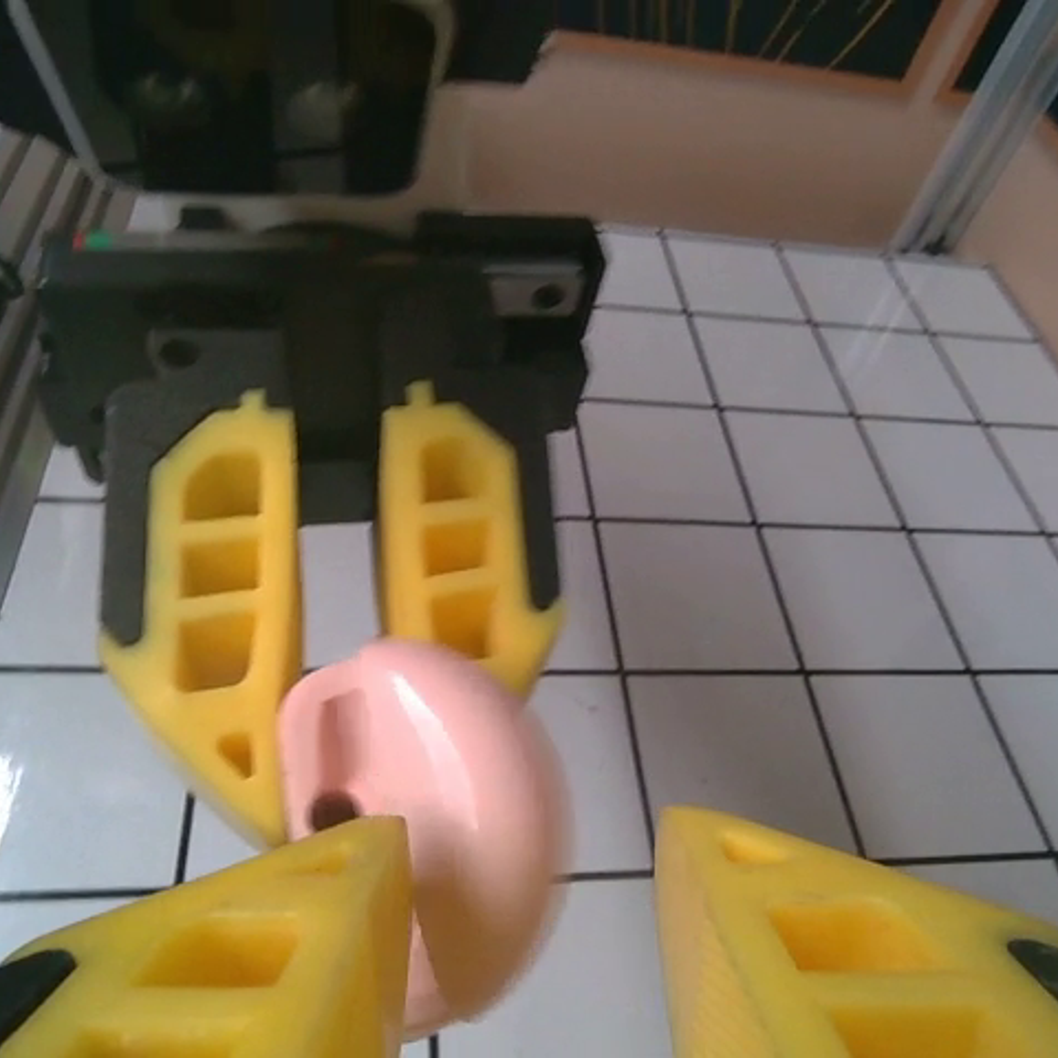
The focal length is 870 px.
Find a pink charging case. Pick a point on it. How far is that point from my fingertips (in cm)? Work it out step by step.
Where the fingertips would meet: at (532, 859), depth ~ 9.3 cm
Pink charging case: at (408, 732), depth ~ 10.0 cm
Forward = object depth - fingertip depth = 10.0 - 9.3 = 0.7 cm
Right of the fingertips ~ -1.4 cm
Down from the fingertips ~ -1.2 cm
Straight-line distance = sqrt(forward**2 + right**2 + down**2) = sqrt(0.7**2 + (-1.4)**2 + (-1.2)**2) = 2.0 cm
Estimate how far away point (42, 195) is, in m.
0.606
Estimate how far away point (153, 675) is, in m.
0.121
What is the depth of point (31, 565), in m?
0.423
